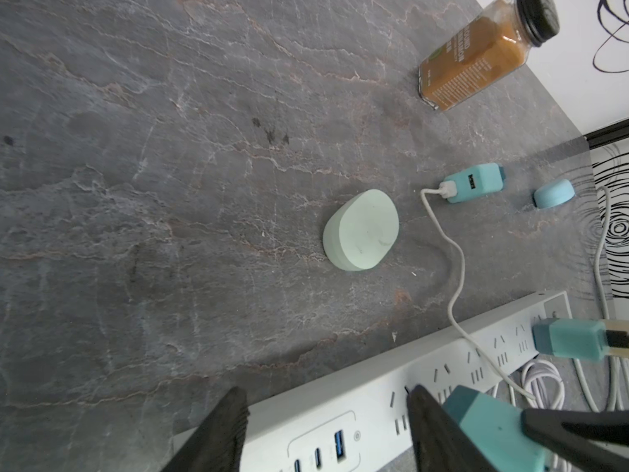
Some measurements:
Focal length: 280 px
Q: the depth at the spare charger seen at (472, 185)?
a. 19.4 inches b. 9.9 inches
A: b
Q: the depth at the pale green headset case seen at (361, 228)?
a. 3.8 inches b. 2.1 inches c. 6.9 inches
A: c
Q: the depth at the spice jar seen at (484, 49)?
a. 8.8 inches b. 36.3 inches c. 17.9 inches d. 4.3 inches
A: a
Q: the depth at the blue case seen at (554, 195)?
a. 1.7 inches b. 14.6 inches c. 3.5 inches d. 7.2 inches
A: b
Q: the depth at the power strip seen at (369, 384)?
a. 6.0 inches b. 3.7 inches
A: a
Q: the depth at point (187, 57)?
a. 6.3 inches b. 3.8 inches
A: a
